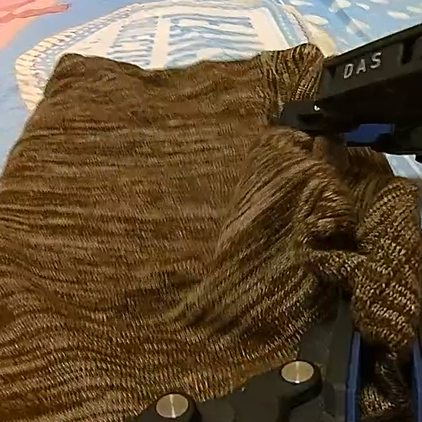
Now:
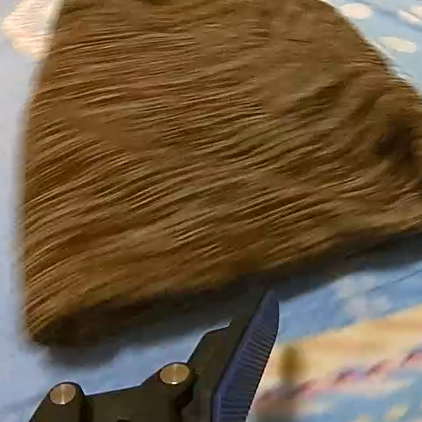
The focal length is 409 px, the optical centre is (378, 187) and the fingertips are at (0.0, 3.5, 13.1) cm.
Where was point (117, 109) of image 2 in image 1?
[66, 245]
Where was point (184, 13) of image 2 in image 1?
[178, 104]
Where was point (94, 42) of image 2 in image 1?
[71, 130]
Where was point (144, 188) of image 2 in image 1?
[66, 360]
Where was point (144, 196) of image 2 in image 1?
[64, 370]
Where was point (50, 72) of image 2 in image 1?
[14, 165]
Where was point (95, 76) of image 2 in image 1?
[57, 185]
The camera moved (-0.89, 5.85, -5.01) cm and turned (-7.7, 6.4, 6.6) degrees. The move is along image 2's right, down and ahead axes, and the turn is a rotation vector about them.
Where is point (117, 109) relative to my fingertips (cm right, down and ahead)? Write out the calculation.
Same point in image 1: (66, 245)
Lens distortion: too large to triangulate
Depth: about 16.3 cm
Right of the camera: about -12.4 cm
Down from the camera: about -3.7 cm
Offset = (right, down, depth) - fingertips = (-12.4, -3.7, 16.3) - (0.0, 3.5, 13.1) = (-12.4, -7.2, 3.2) cm
Is that point where the fingertips would close? no
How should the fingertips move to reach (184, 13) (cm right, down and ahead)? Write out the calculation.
Same point in image 1: (178, 104)
Lens distortion: too large to triangulate
Depth: about 23.7 cm
Right of the camera: about -13.2 cm
Down from the camera: about -11.8 cm
Offset = (right, down, depth) - fingertips = (-13.2, -11.8, 23.7) - (0.0, 3.5, 13.1) = (-13.2, -15.3, 10.6) cm
Is that point where the fingertips would close? no
